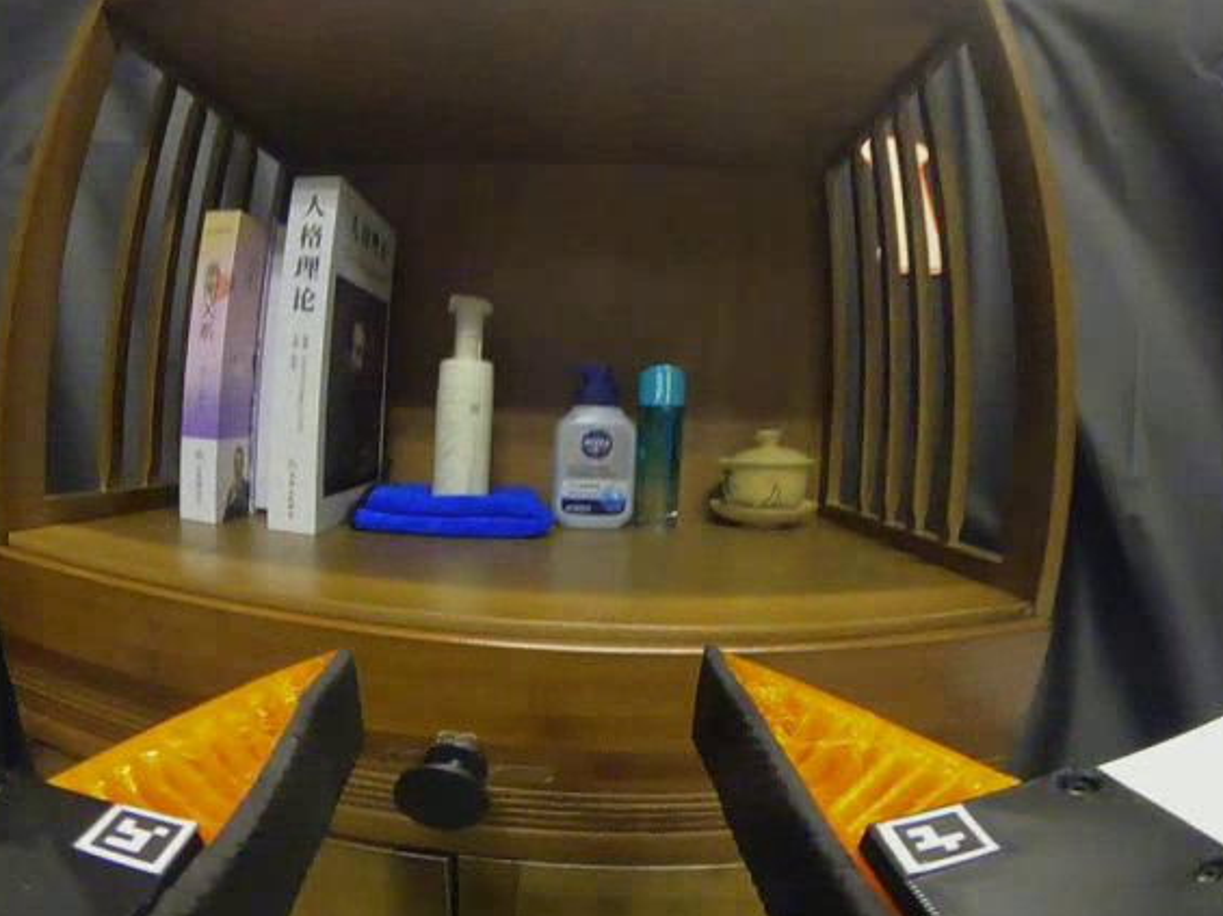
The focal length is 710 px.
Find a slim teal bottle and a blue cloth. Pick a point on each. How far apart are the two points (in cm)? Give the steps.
Slim teal bottle: at (659, 438), depth ≈ 61.6 cm
Blue cloth: at (503, 514), depth ≈ 53.7 cm
Difference in the image plane ≈ 14.5 cm
Depth difference = 61.6 - 53.7 = 7.9 cm
Distance = sqrt(difference in the image plane^2 + depth difference^2) = sqrt(14.5^2 + 7.9^2) = 16.5 cm
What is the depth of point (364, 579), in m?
0.354
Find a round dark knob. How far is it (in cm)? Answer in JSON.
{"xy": [446, 784], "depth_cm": 24.4}
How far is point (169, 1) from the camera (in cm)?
36.9
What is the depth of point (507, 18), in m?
0.425
